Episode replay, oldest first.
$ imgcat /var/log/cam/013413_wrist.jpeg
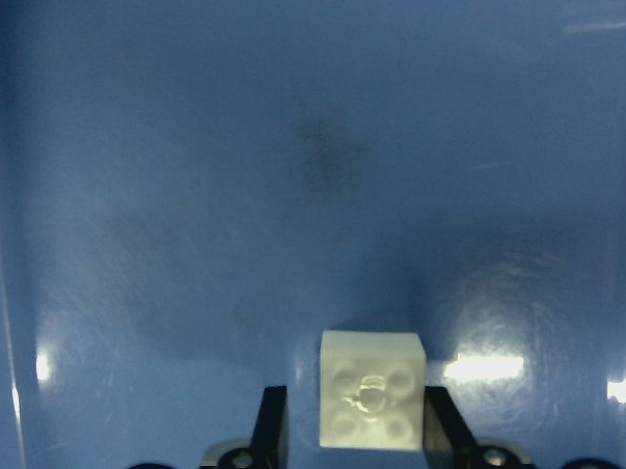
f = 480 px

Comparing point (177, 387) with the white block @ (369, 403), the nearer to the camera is the white block @ (369, 403).
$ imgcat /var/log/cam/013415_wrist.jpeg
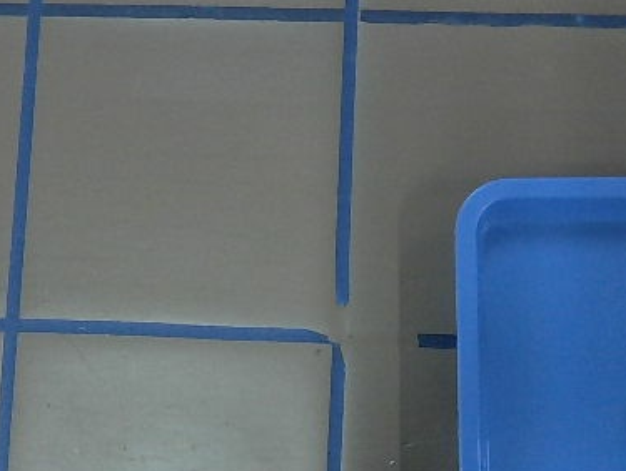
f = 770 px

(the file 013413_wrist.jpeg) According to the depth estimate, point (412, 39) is 14.9 cm from the camera.
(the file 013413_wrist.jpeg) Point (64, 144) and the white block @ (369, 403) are 12.7 cm apart.
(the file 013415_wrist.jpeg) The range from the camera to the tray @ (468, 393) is 51.3 cm.
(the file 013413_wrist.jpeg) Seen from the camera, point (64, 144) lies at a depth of 15.7 cm.
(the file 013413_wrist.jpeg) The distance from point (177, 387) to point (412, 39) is 13.9 cm.
